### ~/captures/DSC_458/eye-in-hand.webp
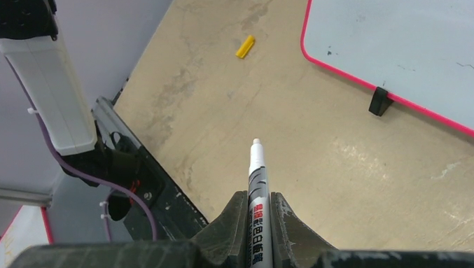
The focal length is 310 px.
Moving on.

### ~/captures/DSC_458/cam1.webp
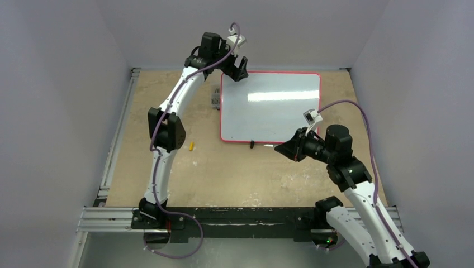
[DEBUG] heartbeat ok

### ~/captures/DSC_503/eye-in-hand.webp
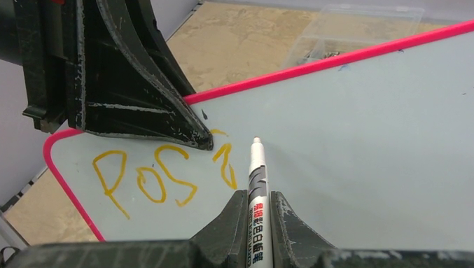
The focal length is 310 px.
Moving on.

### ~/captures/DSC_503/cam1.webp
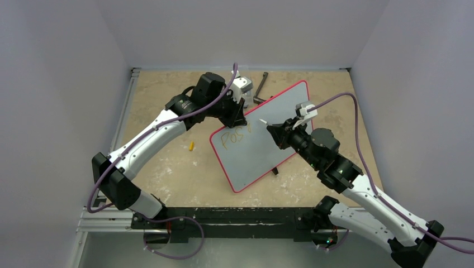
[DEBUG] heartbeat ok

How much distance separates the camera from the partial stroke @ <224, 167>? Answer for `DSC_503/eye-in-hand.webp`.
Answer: 214 millimetres
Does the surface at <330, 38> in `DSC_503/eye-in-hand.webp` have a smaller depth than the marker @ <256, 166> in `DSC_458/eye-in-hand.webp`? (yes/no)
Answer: no
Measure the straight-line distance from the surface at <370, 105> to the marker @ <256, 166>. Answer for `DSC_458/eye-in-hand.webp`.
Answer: 250 millimetres
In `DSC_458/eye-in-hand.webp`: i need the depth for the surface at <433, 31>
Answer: 266 millimetres
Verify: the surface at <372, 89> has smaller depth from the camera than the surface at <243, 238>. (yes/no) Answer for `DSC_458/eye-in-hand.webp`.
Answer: no
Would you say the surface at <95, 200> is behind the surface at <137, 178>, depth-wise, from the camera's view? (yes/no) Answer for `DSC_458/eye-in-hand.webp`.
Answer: yes
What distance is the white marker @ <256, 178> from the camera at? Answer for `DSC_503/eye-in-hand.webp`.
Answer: 139 millimetres
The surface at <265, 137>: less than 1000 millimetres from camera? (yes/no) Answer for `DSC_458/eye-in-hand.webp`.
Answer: yes
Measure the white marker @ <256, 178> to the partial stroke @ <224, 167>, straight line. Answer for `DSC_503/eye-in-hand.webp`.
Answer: 77 millimetres
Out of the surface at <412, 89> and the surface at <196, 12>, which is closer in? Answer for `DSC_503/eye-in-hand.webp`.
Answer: the surface at <412, 89>
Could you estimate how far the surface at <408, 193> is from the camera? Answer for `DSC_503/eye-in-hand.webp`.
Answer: 189 millimetres
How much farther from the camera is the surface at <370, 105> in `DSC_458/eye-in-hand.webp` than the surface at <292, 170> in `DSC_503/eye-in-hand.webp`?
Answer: 147 millimetres
